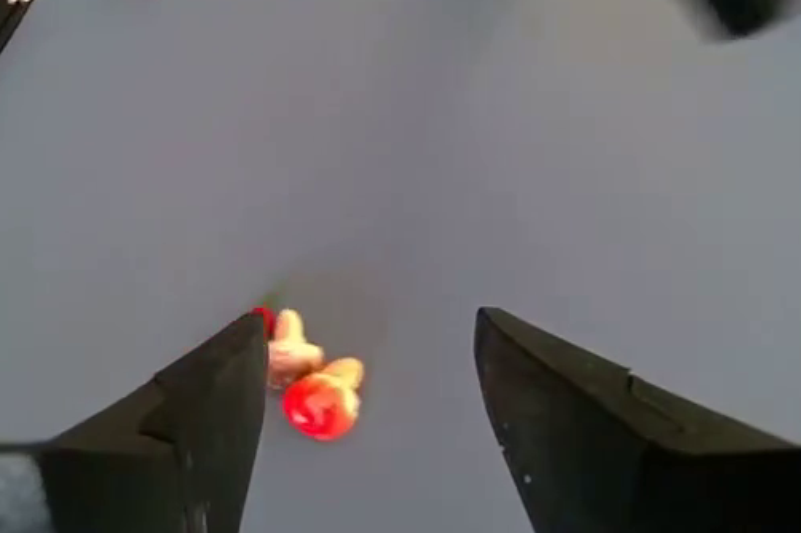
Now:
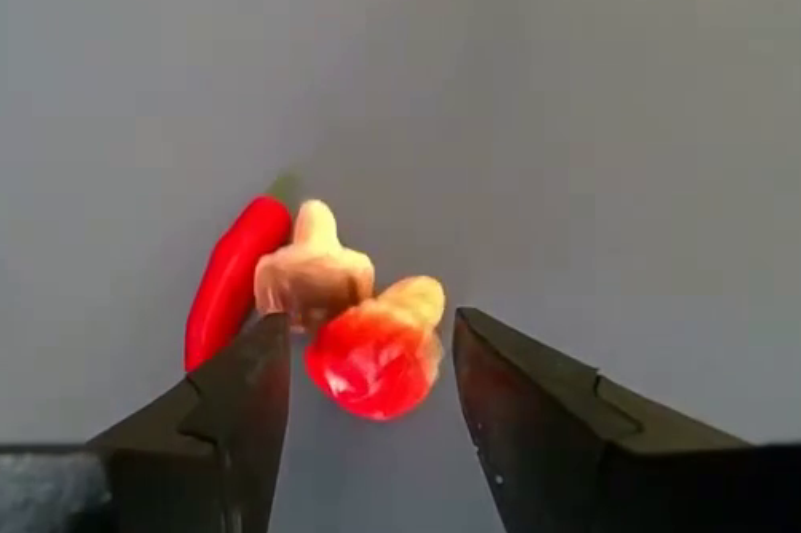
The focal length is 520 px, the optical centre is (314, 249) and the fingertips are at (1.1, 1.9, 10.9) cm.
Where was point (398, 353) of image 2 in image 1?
[333, 401]
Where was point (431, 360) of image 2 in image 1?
[352, 406]
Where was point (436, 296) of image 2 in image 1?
[356, 369]
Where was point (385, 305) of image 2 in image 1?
[326, 374]
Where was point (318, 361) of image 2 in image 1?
[286, 404]
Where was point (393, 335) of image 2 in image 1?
[330, 391]
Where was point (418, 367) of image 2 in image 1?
[345, 410]
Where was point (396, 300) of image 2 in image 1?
[332, 372]
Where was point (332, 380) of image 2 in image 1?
[295, 415]
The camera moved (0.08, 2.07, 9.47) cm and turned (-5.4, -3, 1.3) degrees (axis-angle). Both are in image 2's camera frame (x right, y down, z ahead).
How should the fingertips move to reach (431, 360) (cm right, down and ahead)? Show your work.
Match in image 1: (352, 406)
Lens distortion: small
Corrected for the turn = (352, 406) rotated by (5.4, 3, -1.3) degrees = (381, 353)
Parallax in x = 381 - 431 = -50 px
Pixels from centre = 381 - 314 = 67 px
Depth = (focal length × move right - pixels from centre × move ahead) / parallax = (520 × 0.08 - 67 × 9.47) / (-50) = (41.6 - 634.49) / (-50) = -592.89 / (-50) = 11.9 cm
Right of the camera = (x - centre x) × depth / focal length = (431 - 314) × 11.9 / 520 = 2.7 cm
Down from the camera = (y - centre y) × depth / focal length = (360 - 249) × 11.9 / 520 = 2.5 cm
From the fingertips = (right, down, depth) - fingertips = (2.7, 2.5, 11.9) - (1.1, 1.9, 10.9) = (1.6, 0.6, 1.0) cm
Would the fingertips close on that exact spot? maybe
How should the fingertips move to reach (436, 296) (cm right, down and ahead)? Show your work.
Match in image 1: (356, 369)
Lens distortion: small
Corrected for the turn = (356, 369) rotated by (5.4, 3, -1.3) degrees = (385, 318)
Parallax in x = 385 - 436 = -51 px
Pixels from centre = 385 - 314 = 71 px
Depth = (focal length × move right - pixels from centre × move ahead) / parallax = (520 × 0.08 - 71 × 9.47) / (-51) = (41.6 - 672.37) / (-51) = -630.77 / (-51) = 12.4 cm
Right of the camera = (x - centre x) × depth / focal length = (436 - 314) × 12.4 / 520 = 2.9 cm
Down from the camera = (y - centre y) × depth / focal length = (296 - 249) × 12.4 / 520 = 1.1 cm
From the fingertips = (right, down, depth) - fingertips = (2.9, 1.1, 12.4) - (1.1, 1.9, 10.9) = (1.8, -0.8, 1.5) cm
Would the fingertips close on that exact spot? no
